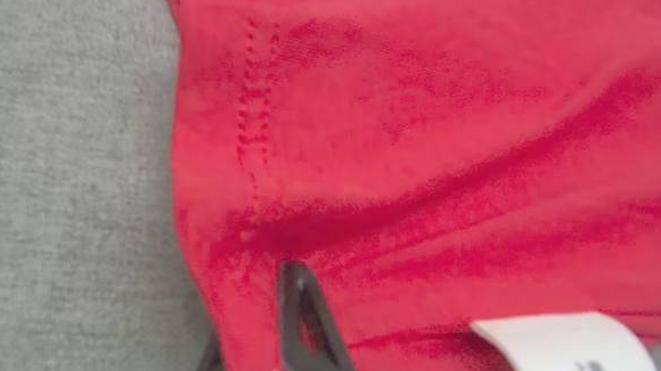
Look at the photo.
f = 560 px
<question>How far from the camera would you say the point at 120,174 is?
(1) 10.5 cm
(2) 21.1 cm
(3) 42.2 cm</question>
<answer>1</answer>
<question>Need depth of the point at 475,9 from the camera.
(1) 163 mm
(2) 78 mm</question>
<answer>1</answer>
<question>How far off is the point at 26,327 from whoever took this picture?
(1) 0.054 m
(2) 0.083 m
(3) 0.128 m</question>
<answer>2</answer>
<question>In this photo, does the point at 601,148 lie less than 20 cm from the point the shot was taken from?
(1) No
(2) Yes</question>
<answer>2</answer>
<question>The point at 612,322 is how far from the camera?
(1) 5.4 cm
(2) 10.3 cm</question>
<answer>2</answer>
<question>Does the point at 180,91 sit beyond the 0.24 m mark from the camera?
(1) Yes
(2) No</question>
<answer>2</answer>
